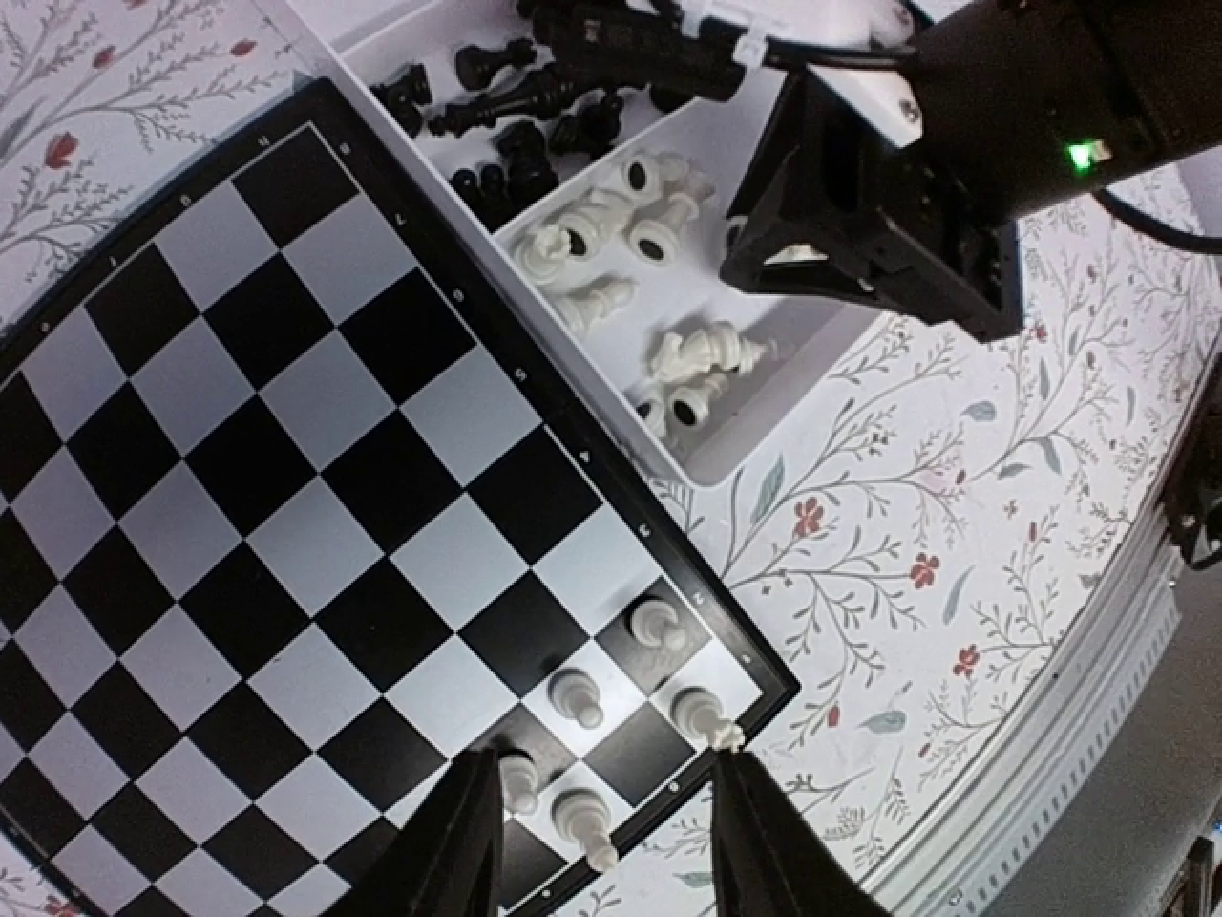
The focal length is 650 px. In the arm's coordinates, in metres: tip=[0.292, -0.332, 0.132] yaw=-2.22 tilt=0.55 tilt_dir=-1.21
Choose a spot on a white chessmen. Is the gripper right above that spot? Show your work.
White chessmen: at (579, 816)
Where the gripper would land: (501, 620)
Offset right in the picture ≈ 0.023 m
Offset up in the picture ≈ -0.070 m
Picture right, in the arm's axes = (cos(yaw), sin(yaw)) = (cos(-2.22), sin(-2.22)) = (-0.605, -0.797)
Picture up, in the arm's axes = (-sin(yaw), cos(yaw)) = (0.797, -0.605)
Move = offset right * picture right + offset up * picture up = 0.023 * (-0.605, -0.797) + (-0.070) * (0.797, -0.605) = (-0.070, 0.024) m
Goal = tip + move = (0.292, -0.332) + (-0.070, 0.024) = (0.222, -0.308) m
Distance to move = sqrt((-0.070)^2 + 0.024^2) = 0.074 m
Lined up (within 0.02 m)? 0.074 >= 0.02, so no
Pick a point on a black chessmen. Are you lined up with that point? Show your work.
Black chessmen: at (478, 65)
Where the gripper would land: (501, 620)
Offset right in the picture ≈ -0.011 m
Offset up in the picture ≈ 0.190 m
Picture right, in the arm's axes = (cos(yaw), sin(yaw)) = (cos(-2.22), sin(-2.22)) = (-0.605, -0.797)
Picture up, in the arm's axes = (-sin(yaw), cos(yaw)) = (0.797, -0.605)
Move = offset right * picture right + offset up * picture up = -0.011 * (-0.605, -0.797) + 0.190 * (0.797, -0.605) = (0.158, -0.106) m
Goal = tip + move = (0.292, -0.332) + (0.158, -0.106) = (0.450, -0.438) m
Distance to move = sqrt(0.158^2 + (-0.106)^2) = 0.190 m
Lined up (within 0.02 m)? 0.190 >= 0.02, so no
